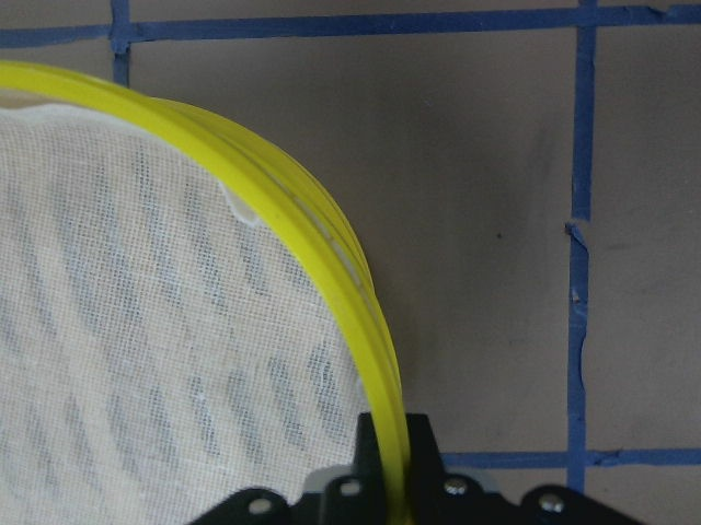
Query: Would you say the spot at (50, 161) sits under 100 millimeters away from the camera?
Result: no
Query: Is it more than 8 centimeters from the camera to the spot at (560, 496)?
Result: yes
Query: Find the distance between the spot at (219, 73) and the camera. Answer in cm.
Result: 26.5 centimeters
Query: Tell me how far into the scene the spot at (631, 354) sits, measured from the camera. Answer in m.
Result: 0.274 meters
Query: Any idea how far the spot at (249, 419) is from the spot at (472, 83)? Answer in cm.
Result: 19.5 centimeters
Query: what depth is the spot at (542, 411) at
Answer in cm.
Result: 27.9 centimeters
